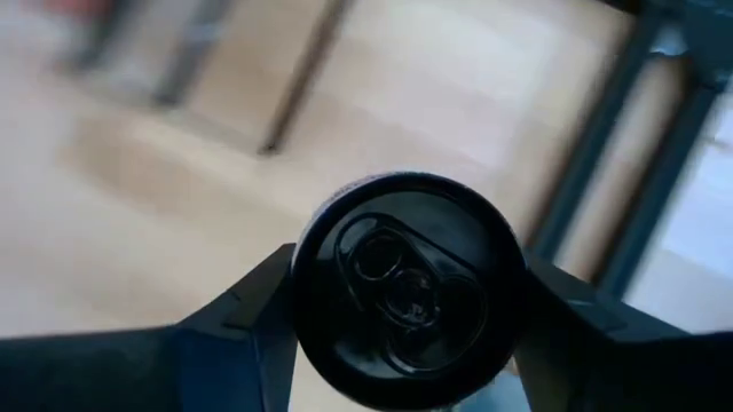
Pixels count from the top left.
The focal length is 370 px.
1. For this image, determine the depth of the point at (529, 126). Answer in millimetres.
278 millimetres
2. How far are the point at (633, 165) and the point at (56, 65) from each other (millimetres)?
447 millimetres
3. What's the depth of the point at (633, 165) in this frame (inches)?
10.5 inches
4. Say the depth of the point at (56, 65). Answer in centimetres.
29.2 centimetres
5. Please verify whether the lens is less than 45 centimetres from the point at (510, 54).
Yes
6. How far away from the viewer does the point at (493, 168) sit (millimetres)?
279 millimetres
